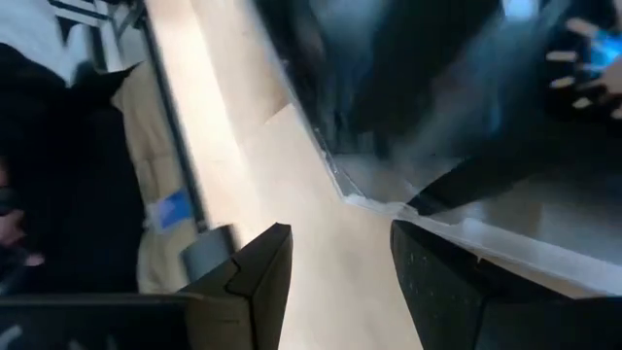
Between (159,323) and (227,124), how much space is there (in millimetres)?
147

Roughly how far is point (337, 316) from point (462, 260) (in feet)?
0.248

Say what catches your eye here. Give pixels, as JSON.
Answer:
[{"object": "clear jewel case", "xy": [486, 136]}]

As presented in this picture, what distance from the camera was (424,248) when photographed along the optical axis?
82mm

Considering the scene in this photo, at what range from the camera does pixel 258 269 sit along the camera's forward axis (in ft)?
0.223

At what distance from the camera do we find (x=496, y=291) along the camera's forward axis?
6.0cm

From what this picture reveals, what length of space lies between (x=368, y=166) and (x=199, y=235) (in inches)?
4.70

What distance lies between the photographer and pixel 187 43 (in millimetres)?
193

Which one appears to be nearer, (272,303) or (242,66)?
(272,303)

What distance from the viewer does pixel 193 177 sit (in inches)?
7.60

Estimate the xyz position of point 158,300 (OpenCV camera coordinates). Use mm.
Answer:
(-17, 14, 35)

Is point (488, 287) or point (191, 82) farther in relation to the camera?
point (191, 82)

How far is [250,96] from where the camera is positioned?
161 millimetres

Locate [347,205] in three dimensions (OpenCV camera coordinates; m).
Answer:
(0.014, 0.012, 0.130)

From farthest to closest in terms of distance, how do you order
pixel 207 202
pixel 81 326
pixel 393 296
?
pixel 207 202 → pixel 393 296 → pixel 81 326

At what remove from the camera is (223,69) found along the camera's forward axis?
17.4cm

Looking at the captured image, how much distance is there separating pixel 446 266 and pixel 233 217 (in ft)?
0.408

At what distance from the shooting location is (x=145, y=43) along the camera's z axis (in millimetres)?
225
